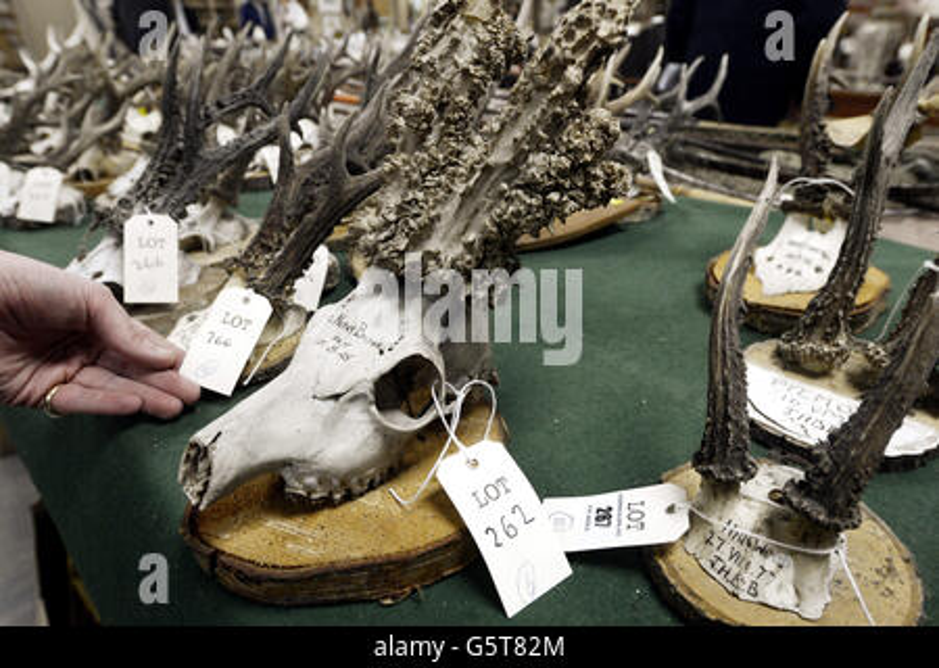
Prompt: Can you tell how far the lot tag with string at (499,512) is from the camera (meters)? No need to be exact. Return JSON.
Response: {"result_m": 0.45}

Prompt: How much extra distance from the camera does the surface at (614,460) have compared with the round wooden plaque at (341,535) (meters)? No need to be exact. Return JSON.
Response: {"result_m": 0.13}

Prompt: the surface at (635,406) or the lichen-covered antler at (731,362) nearer to camera
Return JSON.
Response: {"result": "lichen-covered antler at (731,362)"}

Prompt: Find the depth of the pale skull bone at (332,401). [meters] No need to be exact. Return JSON.
Response: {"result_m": 0.45}

Prompt: Tell me how far into the scene the surface at (345,318) sits, measured from the camera. [meters] No need to be exact. Return JSON.
Response: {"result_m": 0.49}

